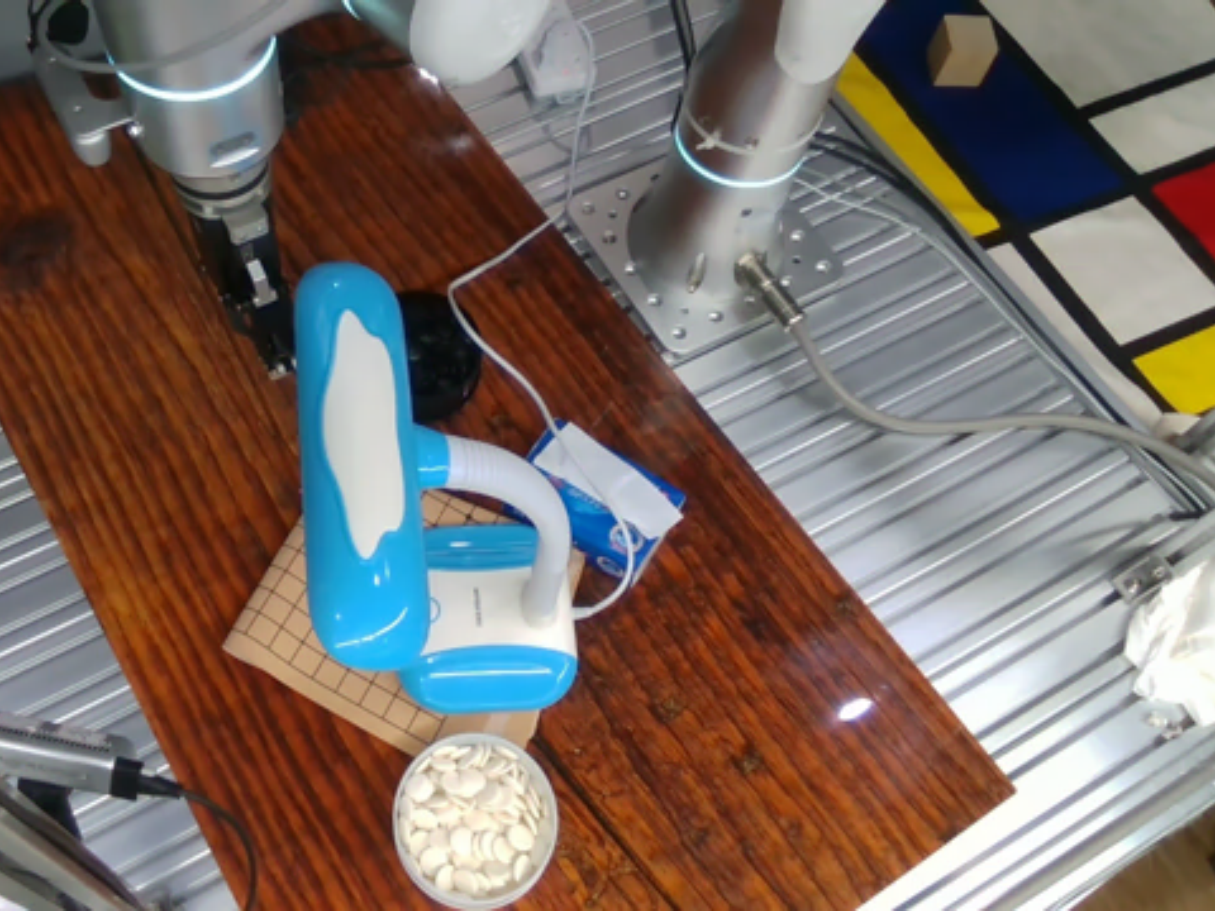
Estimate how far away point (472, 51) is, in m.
0.633
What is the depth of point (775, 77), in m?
0.960
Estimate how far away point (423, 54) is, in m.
0.632
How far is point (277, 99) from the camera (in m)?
0.733
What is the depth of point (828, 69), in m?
0.964
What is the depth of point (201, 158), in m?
0.723
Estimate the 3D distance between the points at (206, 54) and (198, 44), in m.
0.008
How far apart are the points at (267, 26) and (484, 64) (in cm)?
13.4
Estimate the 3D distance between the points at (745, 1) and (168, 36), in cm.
50.5
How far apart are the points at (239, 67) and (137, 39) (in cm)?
6.0
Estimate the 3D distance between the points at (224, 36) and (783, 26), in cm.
47.5
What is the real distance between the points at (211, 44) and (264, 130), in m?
0.088
